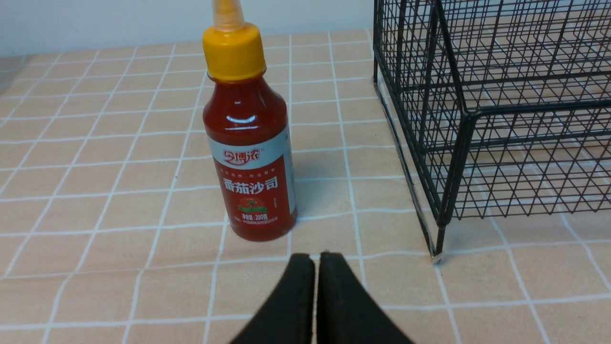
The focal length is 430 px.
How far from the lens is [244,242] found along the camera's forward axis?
1.017 feet

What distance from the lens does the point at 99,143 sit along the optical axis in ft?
1.350

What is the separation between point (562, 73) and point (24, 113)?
0.570 metres

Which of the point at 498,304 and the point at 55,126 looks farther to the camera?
the point at 55,126

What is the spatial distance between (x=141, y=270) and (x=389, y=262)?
0.169m

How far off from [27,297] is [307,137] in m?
0.247

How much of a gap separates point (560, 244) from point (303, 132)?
0.746 ft

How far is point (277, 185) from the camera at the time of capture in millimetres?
282

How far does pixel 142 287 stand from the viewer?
0.285 metres

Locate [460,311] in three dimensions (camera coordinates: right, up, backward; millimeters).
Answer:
(93, -81, -262)

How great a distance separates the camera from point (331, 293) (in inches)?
3.60

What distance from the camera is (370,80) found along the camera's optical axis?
18.66 inches

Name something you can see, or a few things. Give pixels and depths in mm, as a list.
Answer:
- rack [465,114]: 206 mm
- bench [96,191]: 360 mm
- small bottle [250,157]: 259 mm

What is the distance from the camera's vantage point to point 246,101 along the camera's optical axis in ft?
0.799

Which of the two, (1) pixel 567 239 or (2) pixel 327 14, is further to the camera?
(2) pixel 327 14

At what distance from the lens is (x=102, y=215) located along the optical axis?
338mm

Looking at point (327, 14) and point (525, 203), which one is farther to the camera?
point (327, 14)

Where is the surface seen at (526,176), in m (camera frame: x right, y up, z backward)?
(0.174, 0.001, -0.344)
